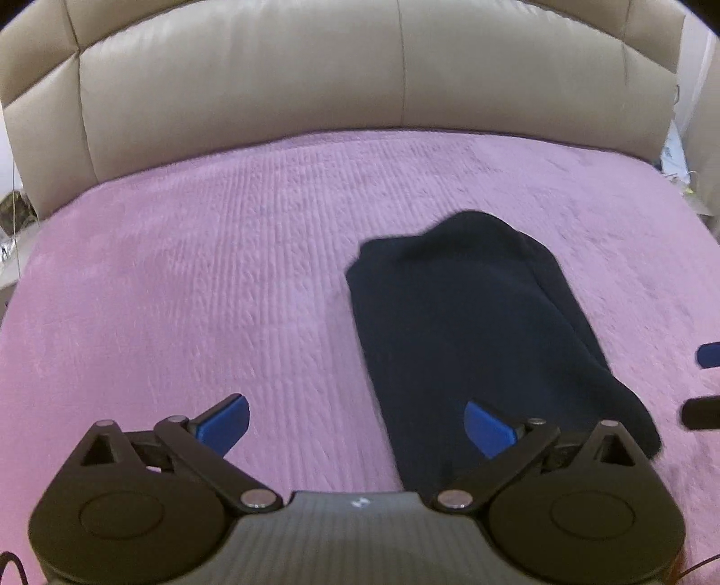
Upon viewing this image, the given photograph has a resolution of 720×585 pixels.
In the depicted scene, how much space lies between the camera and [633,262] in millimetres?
399

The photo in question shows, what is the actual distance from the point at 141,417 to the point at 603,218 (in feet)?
2.419

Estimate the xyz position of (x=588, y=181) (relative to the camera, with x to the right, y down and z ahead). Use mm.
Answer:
(461, -275, 513)

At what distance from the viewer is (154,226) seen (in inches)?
17.34

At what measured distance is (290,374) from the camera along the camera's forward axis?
0.310 metres

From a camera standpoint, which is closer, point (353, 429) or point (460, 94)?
point (353, 429)

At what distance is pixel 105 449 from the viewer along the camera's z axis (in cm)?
7.1

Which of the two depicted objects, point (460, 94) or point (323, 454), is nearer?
point (323, 454)

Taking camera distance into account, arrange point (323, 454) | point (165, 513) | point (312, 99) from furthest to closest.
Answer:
point (312, 99) > point (323, 454) > point (165, 513)

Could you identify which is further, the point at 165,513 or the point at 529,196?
the point at 529,196

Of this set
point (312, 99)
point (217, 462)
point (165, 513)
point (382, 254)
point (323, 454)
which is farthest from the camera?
point (312, 99)

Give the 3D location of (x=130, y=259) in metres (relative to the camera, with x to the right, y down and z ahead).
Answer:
(-0.337, -0.086, 0.401)

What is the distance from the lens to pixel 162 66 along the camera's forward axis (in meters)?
0.384

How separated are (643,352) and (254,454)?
0.454m

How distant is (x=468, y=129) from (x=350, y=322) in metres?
0.518

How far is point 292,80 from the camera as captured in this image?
0.462 m

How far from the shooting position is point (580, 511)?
0.046m

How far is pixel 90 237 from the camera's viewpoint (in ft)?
1.424

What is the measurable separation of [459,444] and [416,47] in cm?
60.5

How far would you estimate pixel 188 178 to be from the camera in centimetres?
51.0

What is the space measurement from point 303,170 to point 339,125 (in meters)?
0.134

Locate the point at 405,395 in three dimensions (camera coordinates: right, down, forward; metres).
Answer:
(0.042, 0.071, 0.296)

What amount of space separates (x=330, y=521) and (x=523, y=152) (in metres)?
0.704
